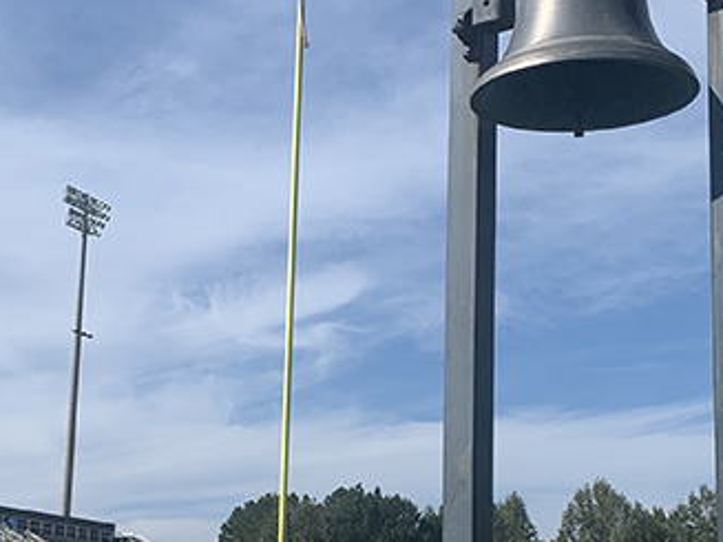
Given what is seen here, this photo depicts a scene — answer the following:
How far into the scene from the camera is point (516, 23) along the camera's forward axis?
17.0 ft

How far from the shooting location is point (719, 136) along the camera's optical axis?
4.66 meters

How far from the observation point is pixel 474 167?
509 cm

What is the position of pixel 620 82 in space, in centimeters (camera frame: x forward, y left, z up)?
(525, -91, 66)

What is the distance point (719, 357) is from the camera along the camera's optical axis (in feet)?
14.8

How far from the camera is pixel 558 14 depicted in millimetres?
4989

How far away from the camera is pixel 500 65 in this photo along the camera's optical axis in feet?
16.4

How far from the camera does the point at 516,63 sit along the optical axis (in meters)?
4.94

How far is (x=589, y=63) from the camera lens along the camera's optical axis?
487 centimetres

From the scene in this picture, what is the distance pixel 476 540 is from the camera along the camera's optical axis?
4.75 m

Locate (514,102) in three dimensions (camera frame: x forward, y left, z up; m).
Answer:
(5.18, -0.53, 0.59)
